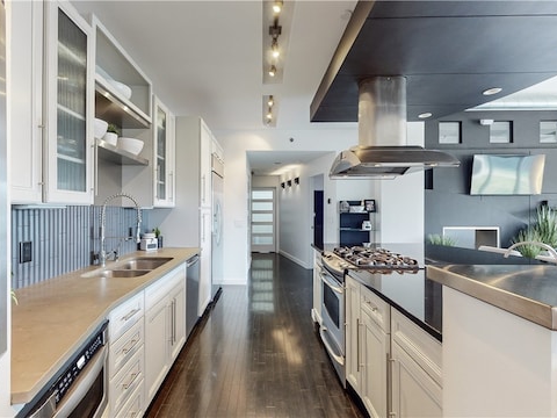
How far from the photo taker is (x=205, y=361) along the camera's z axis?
2.88 m

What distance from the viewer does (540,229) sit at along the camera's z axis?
6.02 meters

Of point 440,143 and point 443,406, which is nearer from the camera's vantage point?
point 443,406

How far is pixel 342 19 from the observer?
8.45 feet

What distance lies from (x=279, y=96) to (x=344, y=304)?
9.66ft

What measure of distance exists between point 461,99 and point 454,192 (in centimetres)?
342

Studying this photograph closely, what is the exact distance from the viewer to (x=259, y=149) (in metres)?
6.13

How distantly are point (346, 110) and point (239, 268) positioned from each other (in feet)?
12.0

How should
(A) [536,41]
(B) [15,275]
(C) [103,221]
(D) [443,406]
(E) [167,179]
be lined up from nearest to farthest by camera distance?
(D) [443,406]
(B) [15,275]
(A) [536,41]
(C) [103,221]
(E) [167,179]

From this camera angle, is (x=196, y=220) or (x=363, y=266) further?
(x=196, y=220)

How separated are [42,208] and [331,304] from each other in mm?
2308

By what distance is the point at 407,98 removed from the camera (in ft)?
10.3

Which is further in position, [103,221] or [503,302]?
[103,221]

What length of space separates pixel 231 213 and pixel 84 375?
5008mm

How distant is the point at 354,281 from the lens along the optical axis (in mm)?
2302

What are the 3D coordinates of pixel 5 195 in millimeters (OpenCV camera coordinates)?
(-606, -30, 669)

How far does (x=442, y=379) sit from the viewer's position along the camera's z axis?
3.79ft

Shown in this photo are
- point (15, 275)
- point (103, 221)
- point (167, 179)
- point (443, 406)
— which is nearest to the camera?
point (443, 406)

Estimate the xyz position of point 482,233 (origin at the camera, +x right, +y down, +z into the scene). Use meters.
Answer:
(3.72, 0.46, 6.26)

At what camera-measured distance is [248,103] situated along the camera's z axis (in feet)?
15.2

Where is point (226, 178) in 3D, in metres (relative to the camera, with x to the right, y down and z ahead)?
(-0.99, -0.58, 6.04)

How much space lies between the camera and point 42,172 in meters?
1.39

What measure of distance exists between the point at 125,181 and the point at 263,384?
2.16 metres
